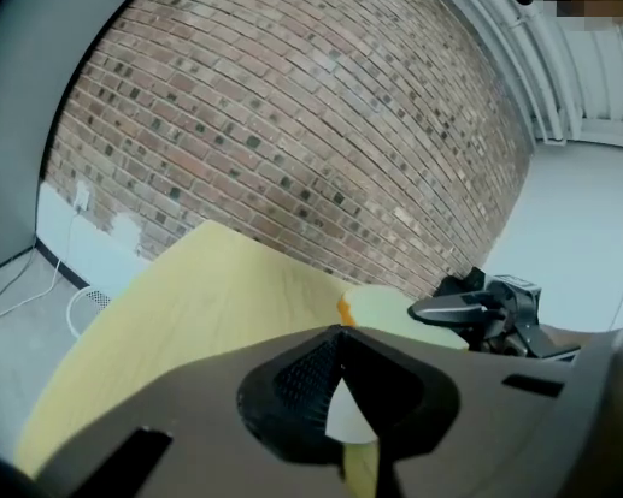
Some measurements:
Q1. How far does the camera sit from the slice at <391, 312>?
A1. Close to 7.3 inches.

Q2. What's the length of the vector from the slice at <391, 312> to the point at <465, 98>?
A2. 50.8 inches or so.

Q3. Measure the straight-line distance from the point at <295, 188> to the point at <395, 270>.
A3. It comes to 26.6 inches.

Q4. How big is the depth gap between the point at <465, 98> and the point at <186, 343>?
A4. The point at <465, 98> sits 17.2 inches further back.

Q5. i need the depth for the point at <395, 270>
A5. Around 36.4 inches.

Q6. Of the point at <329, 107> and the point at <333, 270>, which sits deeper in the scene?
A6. The point at <333, 270> is further away.

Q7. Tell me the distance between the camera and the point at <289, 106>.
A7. Estimated at 22.1 inches.

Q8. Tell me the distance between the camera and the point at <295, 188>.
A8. Roughly 26.8 inches from the viewpoint.

